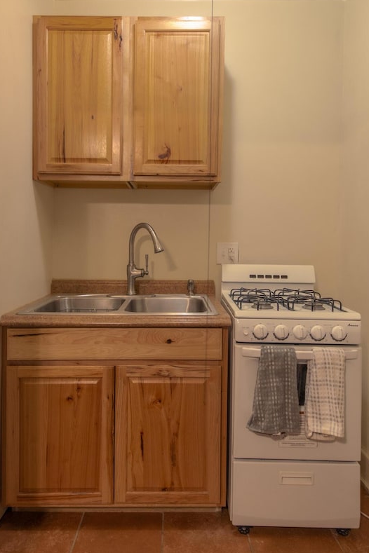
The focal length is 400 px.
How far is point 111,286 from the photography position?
7.35 ft

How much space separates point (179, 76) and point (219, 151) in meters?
0.41

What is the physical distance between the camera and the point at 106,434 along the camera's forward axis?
1.65 meters

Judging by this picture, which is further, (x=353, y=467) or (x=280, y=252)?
(x=280, y=252)

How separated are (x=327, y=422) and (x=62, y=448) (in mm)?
1050

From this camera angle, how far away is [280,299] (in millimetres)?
1847

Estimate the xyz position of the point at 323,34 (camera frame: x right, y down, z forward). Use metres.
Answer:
(0.78, -1.37, 2.19)

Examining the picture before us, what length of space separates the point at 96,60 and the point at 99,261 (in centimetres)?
104

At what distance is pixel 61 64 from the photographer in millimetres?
1818

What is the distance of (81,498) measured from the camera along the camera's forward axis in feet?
5.46

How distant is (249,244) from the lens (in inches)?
90.3

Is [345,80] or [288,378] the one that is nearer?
[288,378]

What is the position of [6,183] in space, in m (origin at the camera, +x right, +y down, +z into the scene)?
(-0.72, -0.38, 1.58)

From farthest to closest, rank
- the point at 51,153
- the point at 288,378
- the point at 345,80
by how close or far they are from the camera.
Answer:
1. the point at 345,80
2. the point at 51,153
3. the point at 288,378

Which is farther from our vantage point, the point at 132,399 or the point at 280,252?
the point at 280,252

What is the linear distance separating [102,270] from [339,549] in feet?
5.44

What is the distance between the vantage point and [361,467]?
6.72 feet

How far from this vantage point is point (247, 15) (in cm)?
217

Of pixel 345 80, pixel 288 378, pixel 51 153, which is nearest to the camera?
pixel 288 378

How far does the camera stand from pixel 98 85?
1.83 meters

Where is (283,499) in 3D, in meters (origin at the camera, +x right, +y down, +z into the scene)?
(0.39, 0.87, 1.62)

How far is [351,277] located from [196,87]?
127cm

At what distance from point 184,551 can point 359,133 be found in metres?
2.05
